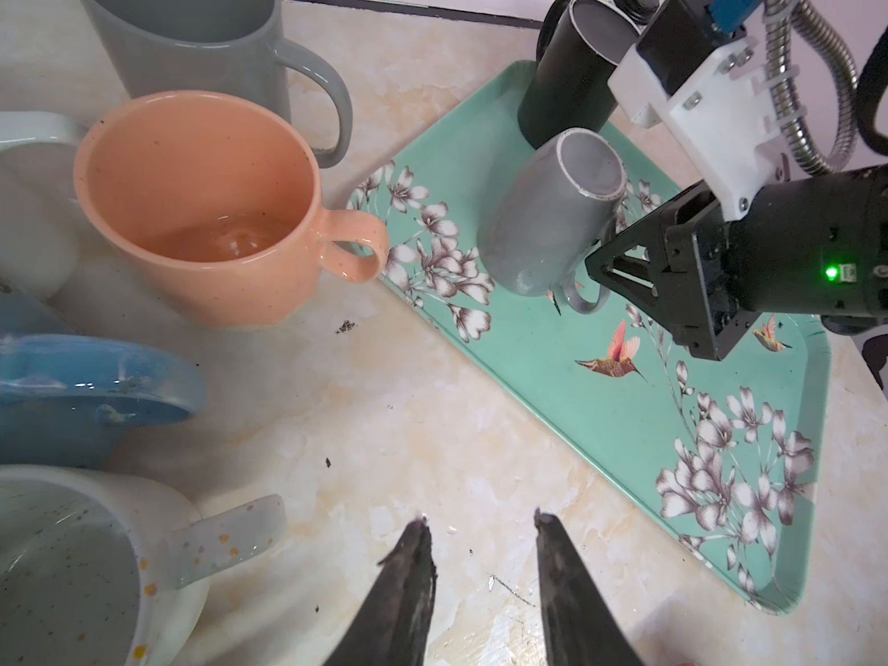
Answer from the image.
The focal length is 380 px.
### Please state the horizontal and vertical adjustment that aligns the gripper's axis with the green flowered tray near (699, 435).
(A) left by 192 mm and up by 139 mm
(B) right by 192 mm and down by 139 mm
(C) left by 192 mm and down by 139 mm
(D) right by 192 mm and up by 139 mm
(B) right by 192 mm and down by 139 mm

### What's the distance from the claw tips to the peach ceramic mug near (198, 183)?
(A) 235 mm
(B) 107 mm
(A) 235 mm

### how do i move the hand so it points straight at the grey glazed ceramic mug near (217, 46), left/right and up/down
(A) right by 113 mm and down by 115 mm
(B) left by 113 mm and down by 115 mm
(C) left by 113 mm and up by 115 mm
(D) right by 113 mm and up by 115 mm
(C) left by 113 mm and up by 115 mm

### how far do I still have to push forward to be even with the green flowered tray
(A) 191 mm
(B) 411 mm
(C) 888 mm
(A) 191 mm

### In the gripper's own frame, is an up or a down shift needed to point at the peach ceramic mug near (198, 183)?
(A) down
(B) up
(B) up

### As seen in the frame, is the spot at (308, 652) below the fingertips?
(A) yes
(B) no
(A) yes

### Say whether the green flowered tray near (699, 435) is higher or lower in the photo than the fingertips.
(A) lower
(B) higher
(B) higher

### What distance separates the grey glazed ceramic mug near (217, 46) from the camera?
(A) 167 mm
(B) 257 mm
(A) 167 mm

